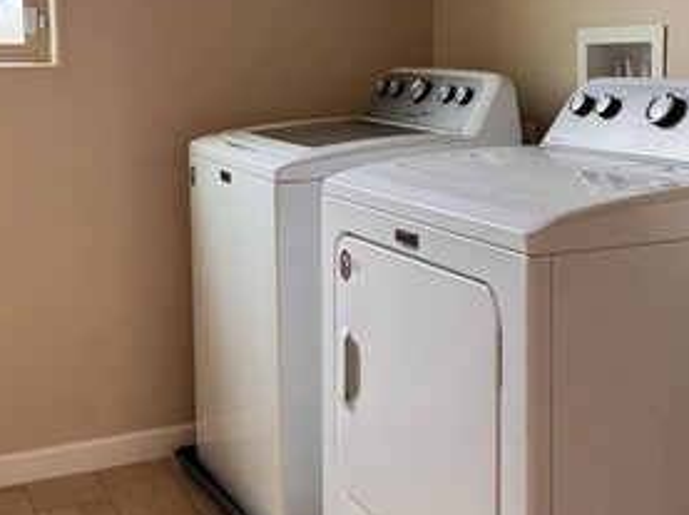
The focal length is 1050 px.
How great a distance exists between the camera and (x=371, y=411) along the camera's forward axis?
6.09 feet

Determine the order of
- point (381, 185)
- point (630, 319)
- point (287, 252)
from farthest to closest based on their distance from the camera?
point (287, 252)
point (381, 185)
point (630, 319)

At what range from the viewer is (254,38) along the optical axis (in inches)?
117

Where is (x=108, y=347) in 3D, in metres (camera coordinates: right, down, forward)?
(-0.64, 0.24, 2.99)

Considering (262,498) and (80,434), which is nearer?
(262,498)

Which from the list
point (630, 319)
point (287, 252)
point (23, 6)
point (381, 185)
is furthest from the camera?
point (23, 6)

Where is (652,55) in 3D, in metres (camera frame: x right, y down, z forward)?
(0.68, -0.44, 2.25)

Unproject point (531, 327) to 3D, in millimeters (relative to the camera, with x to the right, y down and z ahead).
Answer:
(251, 92, 1409)

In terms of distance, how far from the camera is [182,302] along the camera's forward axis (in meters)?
3.04

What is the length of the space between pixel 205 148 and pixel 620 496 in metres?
1.53

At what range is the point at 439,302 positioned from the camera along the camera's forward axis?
63.4 inches

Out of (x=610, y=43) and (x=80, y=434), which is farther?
(x=80, y=434)

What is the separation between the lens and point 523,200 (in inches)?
60.0

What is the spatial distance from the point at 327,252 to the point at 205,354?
96 centimetres

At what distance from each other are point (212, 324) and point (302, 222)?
23.4 inches

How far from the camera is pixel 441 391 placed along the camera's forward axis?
1.63 metres

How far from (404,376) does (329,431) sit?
345 millimetres

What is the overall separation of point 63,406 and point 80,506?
11.9 inches

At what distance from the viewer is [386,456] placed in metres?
1.82

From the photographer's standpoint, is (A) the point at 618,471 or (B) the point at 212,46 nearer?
(A) the point at 618,471

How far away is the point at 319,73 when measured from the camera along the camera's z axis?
307cm

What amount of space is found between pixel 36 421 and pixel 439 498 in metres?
1.60

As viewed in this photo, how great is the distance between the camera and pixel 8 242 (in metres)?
2.83
